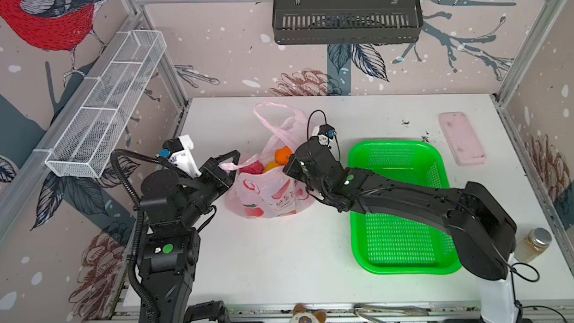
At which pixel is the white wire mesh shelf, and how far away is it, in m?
(98, 115), 0.779 m
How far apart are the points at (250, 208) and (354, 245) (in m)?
0.276
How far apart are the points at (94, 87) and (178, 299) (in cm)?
54.8
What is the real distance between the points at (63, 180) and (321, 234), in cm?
61.3
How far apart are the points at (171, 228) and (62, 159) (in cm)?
31.9
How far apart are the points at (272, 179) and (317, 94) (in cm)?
54.0
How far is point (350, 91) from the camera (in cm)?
127.8
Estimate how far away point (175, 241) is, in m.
0.537
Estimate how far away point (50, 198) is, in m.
0.700
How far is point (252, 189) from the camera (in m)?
0.813
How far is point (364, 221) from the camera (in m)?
0.932
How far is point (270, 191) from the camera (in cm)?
81.9
